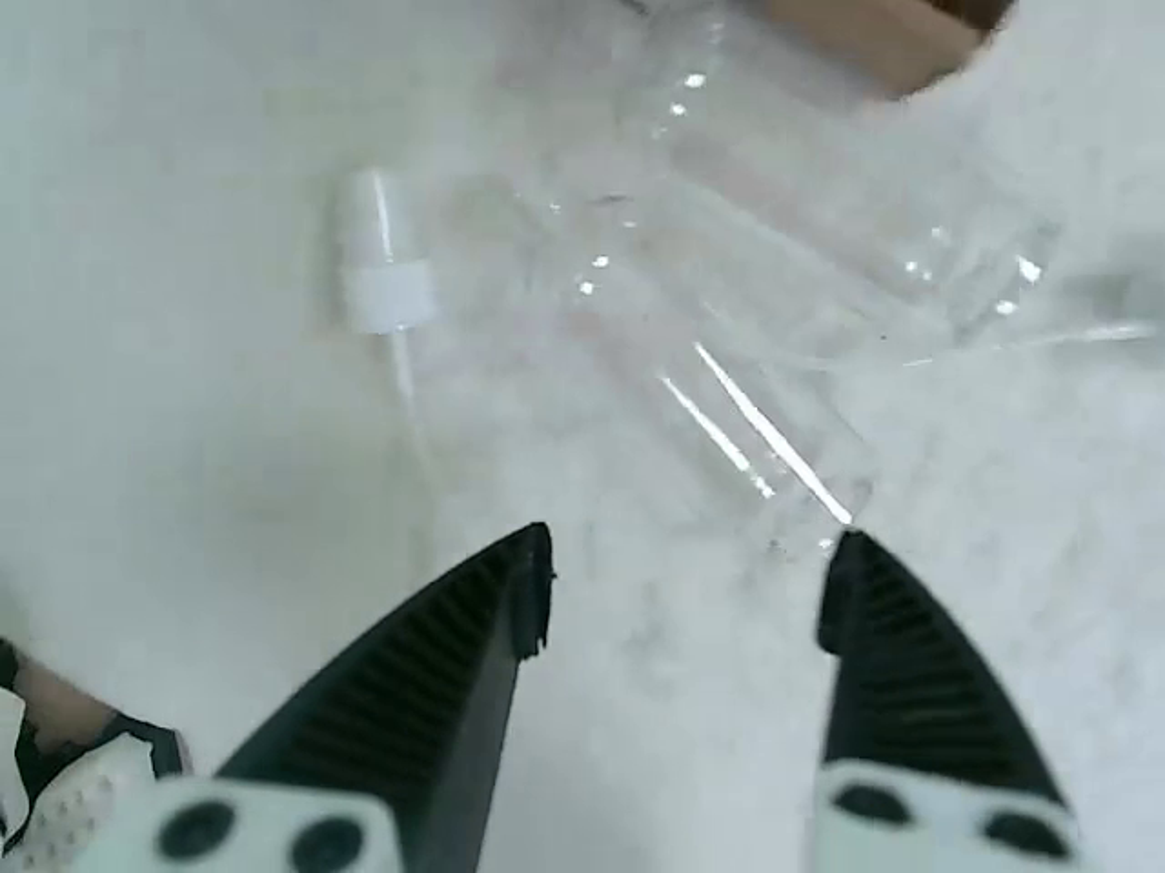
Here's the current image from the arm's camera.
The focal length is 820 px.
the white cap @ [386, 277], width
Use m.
Probably around 0.02 meters.

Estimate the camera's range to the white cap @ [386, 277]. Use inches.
Approximately 8 inches.

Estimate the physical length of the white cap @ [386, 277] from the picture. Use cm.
4 centimeters, roughly.

